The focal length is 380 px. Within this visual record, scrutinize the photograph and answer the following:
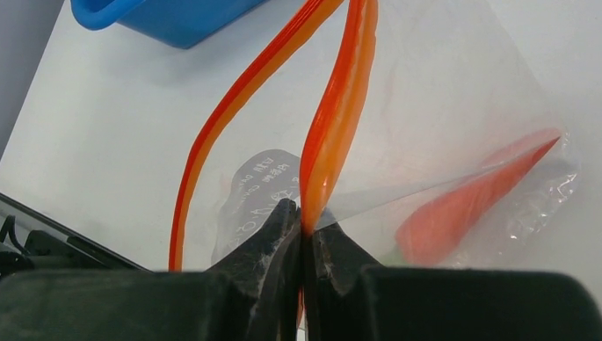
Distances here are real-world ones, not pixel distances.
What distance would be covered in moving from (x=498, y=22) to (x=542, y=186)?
15.7 centimetres

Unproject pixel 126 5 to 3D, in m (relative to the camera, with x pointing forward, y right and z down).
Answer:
(0.358, -0.166, -0.157)

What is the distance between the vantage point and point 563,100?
12.30 inches

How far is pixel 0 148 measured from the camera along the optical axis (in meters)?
0.631

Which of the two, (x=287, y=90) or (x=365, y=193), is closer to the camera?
(x=365, y=193)

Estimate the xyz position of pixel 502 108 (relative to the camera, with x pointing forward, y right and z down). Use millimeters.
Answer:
(330, 179, -55)

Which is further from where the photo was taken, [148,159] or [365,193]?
[148,159]

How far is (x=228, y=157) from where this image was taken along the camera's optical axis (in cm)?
42.8

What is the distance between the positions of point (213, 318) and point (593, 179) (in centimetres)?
35.2

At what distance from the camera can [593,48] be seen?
31.0 centimetres

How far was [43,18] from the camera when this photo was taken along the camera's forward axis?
62.1cm

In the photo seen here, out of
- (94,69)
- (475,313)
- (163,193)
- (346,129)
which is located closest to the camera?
(475,313)

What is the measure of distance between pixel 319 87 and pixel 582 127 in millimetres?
234

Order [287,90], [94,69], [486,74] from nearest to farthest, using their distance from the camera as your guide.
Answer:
1. [486,74]
2. [287,90]
3. [94,69]

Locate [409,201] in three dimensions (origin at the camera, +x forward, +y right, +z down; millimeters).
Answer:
(346, 99, 28)

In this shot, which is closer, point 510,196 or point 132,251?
point 510,196

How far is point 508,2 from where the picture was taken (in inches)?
13.54

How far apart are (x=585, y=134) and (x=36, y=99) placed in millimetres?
712

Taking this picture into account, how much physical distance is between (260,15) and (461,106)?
0.257 meters

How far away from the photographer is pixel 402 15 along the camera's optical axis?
0.377m

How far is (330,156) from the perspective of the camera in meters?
0.121

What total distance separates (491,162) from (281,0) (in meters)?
0.294

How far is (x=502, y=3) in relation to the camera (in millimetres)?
346
